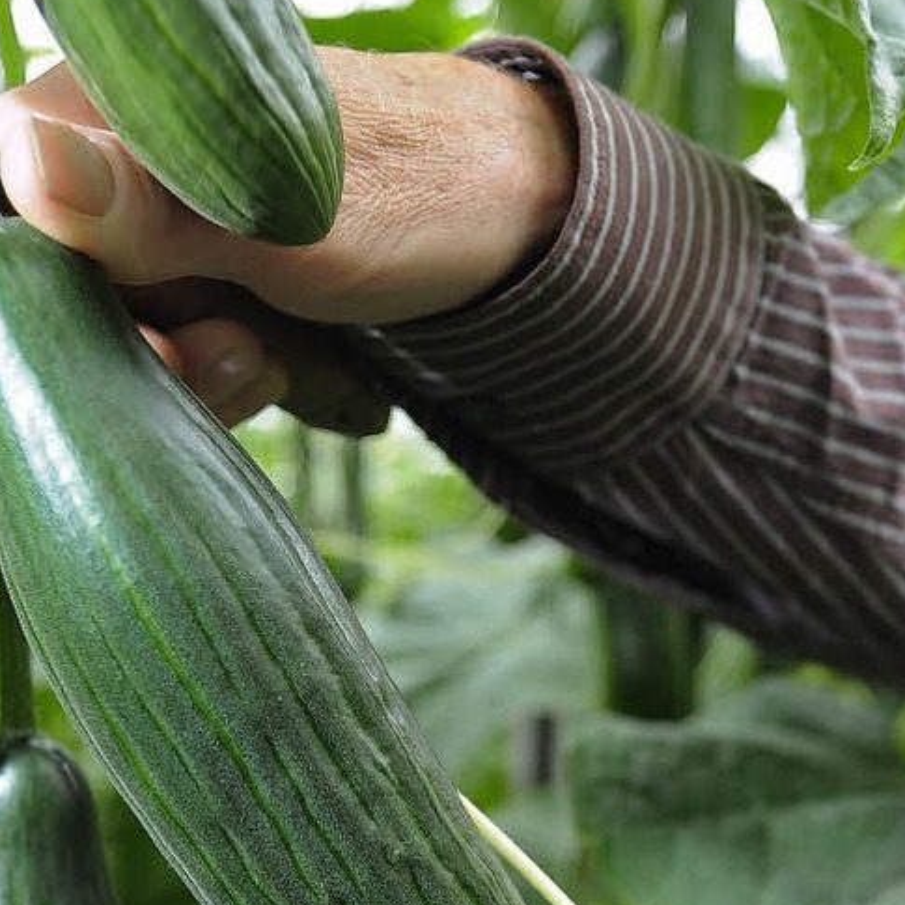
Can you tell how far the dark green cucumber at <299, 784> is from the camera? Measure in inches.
Estimated at 21.1 in.
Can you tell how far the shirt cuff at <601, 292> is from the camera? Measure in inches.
Estimated at 28.1 in.
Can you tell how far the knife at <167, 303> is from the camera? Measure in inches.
Estimated at 25.5 in.
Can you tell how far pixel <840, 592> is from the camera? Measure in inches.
Estimated at 32.3 in.
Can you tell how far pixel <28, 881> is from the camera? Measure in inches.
Estimated at 23.4 in.
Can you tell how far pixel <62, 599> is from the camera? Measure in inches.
Estimated at 20.7 in.
